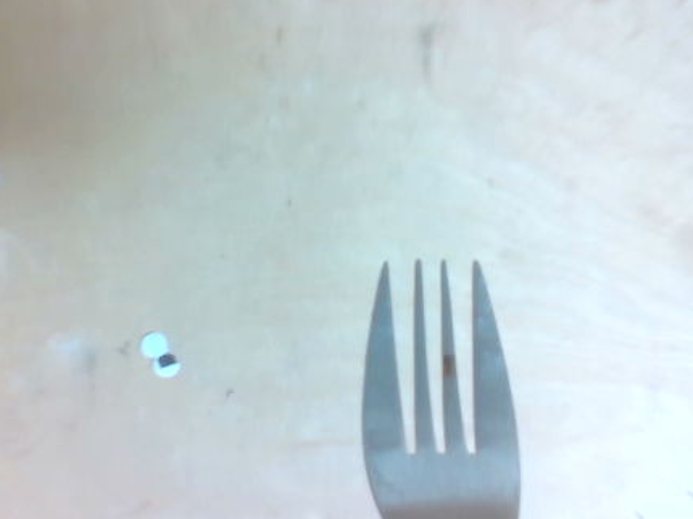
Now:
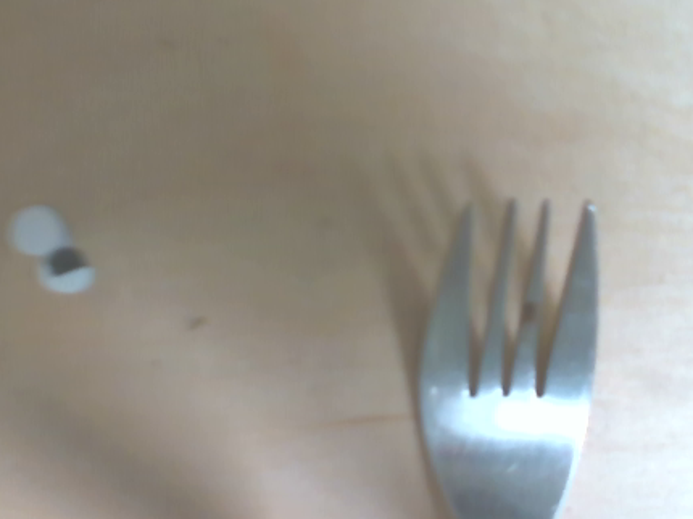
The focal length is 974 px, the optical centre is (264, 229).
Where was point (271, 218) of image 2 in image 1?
[267, 340]
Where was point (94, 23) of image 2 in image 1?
[185, 247]
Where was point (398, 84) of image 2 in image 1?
[329, 277]
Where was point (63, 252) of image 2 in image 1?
[166, 356]
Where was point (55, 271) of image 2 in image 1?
[161, 365]
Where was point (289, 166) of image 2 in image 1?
[276, 315]
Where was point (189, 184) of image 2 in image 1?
[227, 323]
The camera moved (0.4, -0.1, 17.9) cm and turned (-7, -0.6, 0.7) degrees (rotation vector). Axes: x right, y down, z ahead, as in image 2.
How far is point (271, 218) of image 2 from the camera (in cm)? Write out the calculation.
Same point in image 1: (267, 340)
Lens distortion: small
Corrected for the turn = (267, 340) rotated by (7, 0.6, -0.7) degrees = (278, 220)
Shift in x = 278 − 271 = 7 px, too small to triangulate
Estimated depth ≈ 16.8 cm
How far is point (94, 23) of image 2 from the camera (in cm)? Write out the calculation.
Same point in image 1: (185, 247)
Lens distortion: small
Corrected for the turn = (185, 247) rotated by (7, 0.6, -0.7) degrees = (194, 129)
Shift in y = 129 − 23 = 106 px
Pixels from centre = 129 − 229 = -100 px
Depth = (focal length × move down − pixels from centre × move ahead) / shift = (974 × (-0.1) − (-100) × 17.9) / 106 = (-97.4 − (-1790)) / 106 = 1692.6 / 106 = 16.0 cm
